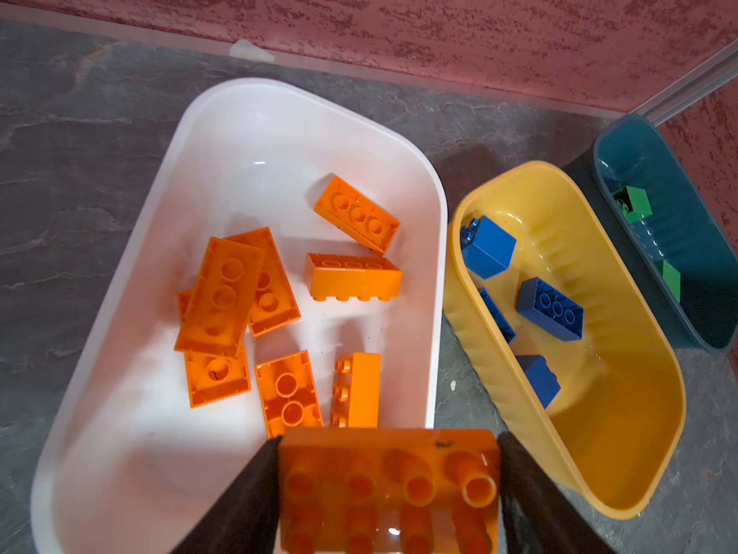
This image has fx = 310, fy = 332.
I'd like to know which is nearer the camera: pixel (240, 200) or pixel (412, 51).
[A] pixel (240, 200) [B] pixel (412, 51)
A
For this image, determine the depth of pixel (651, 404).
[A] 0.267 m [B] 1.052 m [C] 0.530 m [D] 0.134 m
A
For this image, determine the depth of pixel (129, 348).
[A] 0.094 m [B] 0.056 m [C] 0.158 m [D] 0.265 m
C
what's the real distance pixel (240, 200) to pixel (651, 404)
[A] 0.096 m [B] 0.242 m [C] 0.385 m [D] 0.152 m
C
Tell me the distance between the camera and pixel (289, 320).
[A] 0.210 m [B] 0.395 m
A
